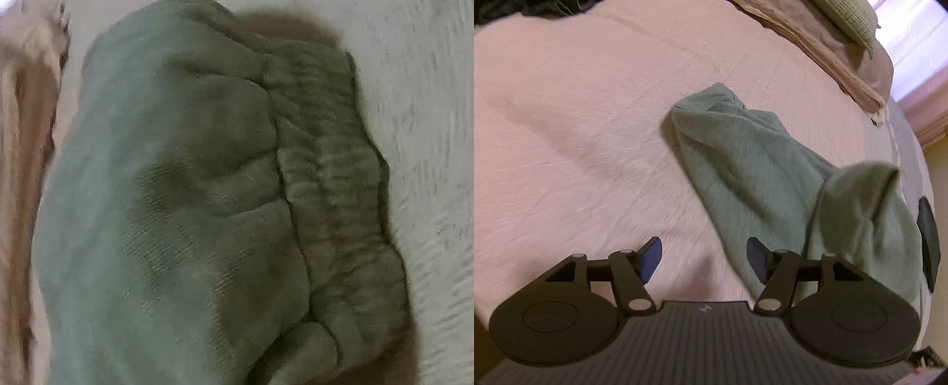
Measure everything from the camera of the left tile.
| range to the waistband located at x=333, y=210 | 22 centimetres |
| the point at x=419, y=290 depth value | 21 centimetres |
| the point at x=390, y=379 range from camera | 21 centimetres |
| nearest pick (the point at x=435, y=253, the point at x=26, y=369) | The point at x=435, y=253 |
